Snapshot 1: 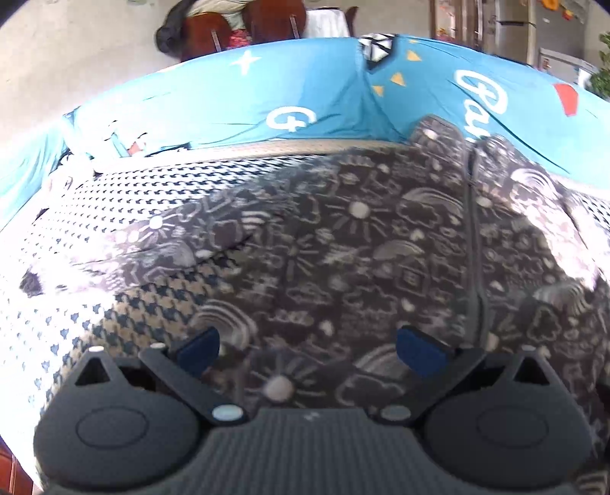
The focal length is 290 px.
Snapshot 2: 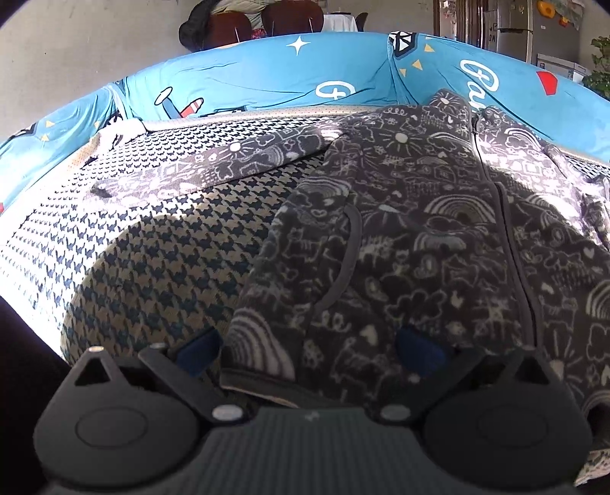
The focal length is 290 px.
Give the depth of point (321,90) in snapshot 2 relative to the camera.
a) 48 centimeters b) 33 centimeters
a
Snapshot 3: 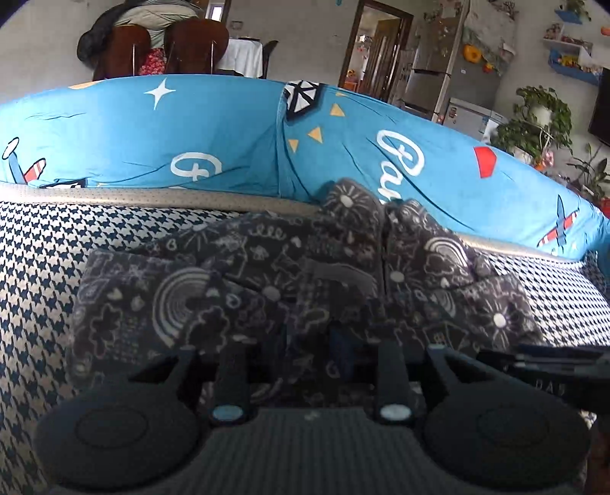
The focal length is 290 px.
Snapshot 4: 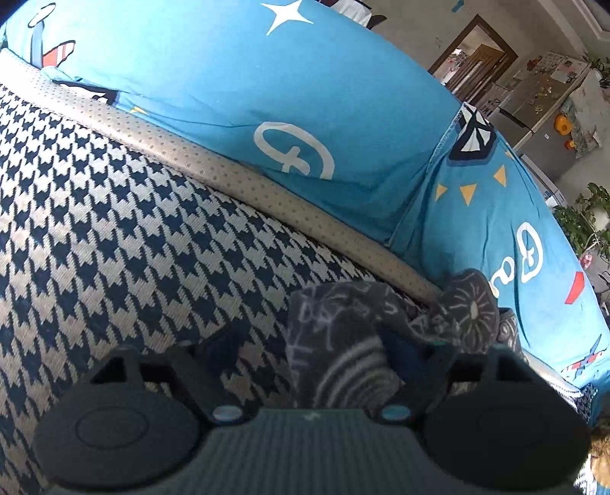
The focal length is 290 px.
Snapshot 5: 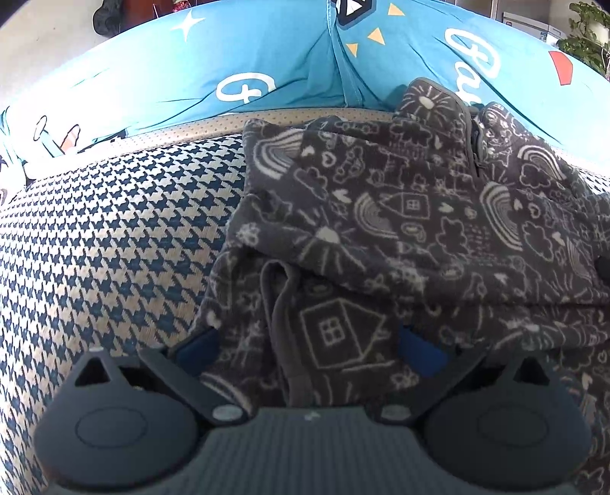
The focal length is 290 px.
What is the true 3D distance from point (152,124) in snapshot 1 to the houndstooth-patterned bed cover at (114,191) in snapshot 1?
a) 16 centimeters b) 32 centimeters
a
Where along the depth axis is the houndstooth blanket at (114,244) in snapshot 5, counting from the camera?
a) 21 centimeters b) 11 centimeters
a
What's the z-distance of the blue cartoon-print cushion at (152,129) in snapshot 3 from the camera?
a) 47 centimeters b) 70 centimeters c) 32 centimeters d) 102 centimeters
c
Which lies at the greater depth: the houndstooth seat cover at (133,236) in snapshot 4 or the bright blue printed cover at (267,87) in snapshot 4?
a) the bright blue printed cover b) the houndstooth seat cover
a
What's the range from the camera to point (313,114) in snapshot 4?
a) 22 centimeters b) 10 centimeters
a
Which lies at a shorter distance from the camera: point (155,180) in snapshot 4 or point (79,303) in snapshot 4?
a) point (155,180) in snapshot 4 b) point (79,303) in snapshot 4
b
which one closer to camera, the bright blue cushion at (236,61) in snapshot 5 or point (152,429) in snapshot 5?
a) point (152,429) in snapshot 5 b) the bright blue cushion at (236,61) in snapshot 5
a
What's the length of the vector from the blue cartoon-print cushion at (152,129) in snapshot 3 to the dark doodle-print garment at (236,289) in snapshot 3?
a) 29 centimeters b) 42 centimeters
a
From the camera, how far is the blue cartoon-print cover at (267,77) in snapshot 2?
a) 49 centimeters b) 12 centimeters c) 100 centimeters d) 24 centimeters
a
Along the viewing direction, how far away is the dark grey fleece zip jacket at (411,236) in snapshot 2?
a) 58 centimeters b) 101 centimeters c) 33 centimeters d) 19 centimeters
d
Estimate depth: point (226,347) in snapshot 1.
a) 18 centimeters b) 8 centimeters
a
